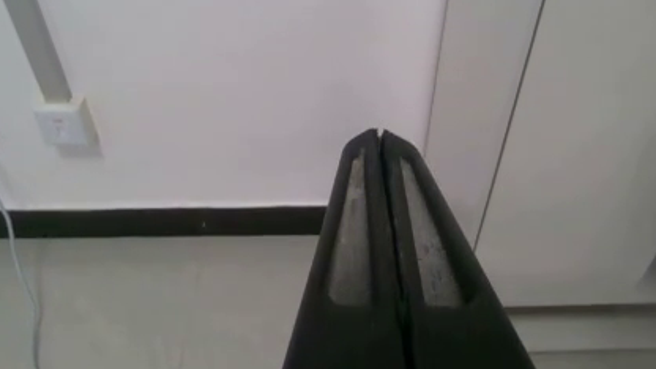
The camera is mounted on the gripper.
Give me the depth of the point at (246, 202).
73.2 centimetres.
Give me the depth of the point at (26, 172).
68.5 centimetres.
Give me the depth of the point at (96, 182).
69.9 centimetres.
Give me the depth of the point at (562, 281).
55.5 centimetres.
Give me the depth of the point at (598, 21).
35.0 centimetres.
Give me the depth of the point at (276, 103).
63.5 centimetres.
